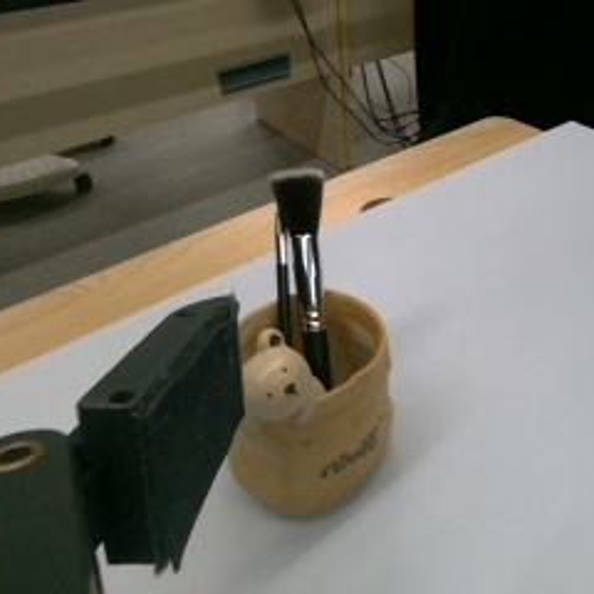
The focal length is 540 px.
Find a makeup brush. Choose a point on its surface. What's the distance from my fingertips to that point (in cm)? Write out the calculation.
Where the fingertips would meet: at (423, 332), depth ~ 11.4 cm
Makeup brush: at (298, 184), depth ~ 24.4 cm
Forward = object depth - fingertip depth = 24.4 - 11.4 = 13.0 cm
Right of the fingertips ~ -4.6 cm
Down from the fingertips ~ -5.8 cm
Straight-line distance = sqrt(forward**2 + right**2 + down**2) = sqrt(13.0**2 + (-4.6)**2 + (-5.8)**2) = 15.0 cm
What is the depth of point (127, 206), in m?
1.660
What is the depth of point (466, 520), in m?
0.253
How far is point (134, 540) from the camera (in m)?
0.067
